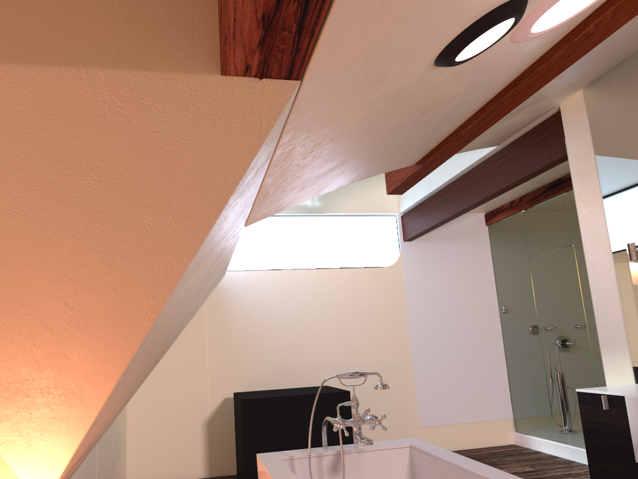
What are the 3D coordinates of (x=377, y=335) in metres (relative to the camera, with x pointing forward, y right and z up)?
(5.73, 0.61, -0.77)

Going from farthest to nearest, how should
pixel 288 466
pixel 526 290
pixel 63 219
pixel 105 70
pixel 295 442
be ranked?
pixel 526 290 > pixel 295 442 > pixel 288 466 > pixel 63 219 > pixel 105 70

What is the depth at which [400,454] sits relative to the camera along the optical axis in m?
2.63

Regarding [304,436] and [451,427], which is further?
[451,427]

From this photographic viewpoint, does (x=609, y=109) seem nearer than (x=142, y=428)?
Yes

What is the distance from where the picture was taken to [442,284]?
236 inches

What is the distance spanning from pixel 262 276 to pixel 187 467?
193 cm

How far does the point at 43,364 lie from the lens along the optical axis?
1.41 metres

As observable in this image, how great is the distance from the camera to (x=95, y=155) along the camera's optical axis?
930 mm

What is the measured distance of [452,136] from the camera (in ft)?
8.41

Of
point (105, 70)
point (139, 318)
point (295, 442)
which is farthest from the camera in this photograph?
point (295, 442)

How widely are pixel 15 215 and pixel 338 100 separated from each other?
65cm

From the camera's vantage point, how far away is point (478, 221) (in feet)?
20.5

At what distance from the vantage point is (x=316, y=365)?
5.54 meters

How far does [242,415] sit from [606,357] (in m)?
2.56

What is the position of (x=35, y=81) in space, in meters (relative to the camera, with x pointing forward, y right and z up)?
(0.82, -0.42, 0.27)

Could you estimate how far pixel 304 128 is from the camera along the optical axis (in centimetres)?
117

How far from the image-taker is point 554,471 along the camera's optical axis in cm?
464

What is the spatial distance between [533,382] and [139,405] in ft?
12.6

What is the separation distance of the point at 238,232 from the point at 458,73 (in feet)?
2.77

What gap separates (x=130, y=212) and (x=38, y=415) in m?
0.92

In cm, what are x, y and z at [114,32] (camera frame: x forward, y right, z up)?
(84, -31, 35)

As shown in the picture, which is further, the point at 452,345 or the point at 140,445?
the point at 452,345
